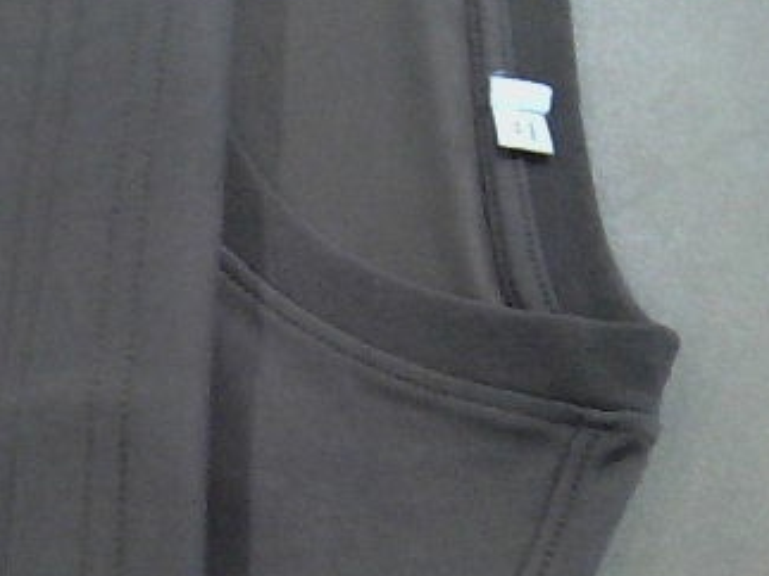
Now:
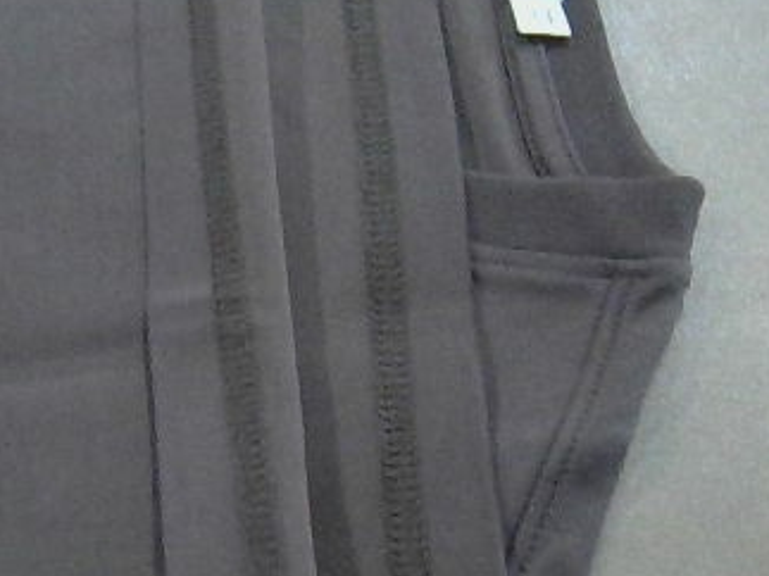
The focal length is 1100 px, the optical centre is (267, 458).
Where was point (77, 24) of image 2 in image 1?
[26, 78]
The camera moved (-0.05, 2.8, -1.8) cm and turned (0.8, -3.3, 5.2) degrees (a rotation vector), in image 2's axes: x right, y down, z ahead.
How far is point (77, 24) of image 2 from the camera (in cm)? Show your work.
Match in image 1: (26, 78)
Lens distortion: small
With the camera's turn undone = (26, 78) rotated by (-0.8, 3.3, -5.2) degrees = (60, 120)
Parallax in y = 120 − 24 = 96 px
Pixels from centre = 120 − 458 = -338 px
Depth = (focal length × move down − pixels from centre × move ahead) / parallax = (1100 × 2.8 − (-338) × (-1.8)) / 96 = (3080 − 608.4) / 96 = 2471.6 / 96 = 25.7 cm
